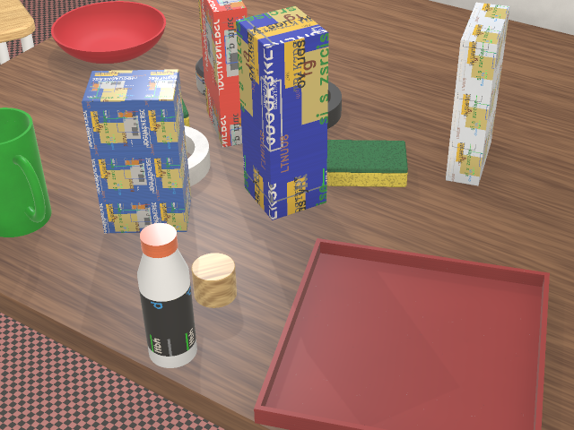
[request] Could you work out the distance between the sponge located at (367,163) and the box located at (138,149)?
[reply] 26.2 cm
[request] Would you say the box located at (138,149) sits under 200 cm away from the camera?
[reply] Yep
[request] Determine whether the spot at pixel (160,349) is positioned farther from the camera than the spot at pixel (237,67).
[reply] Nope
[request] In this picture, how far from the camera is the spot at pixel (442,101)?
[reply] 118.4 cm
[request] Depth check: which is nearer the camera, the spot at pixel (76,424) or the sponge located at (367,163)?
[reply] The sponge located at (367,163)
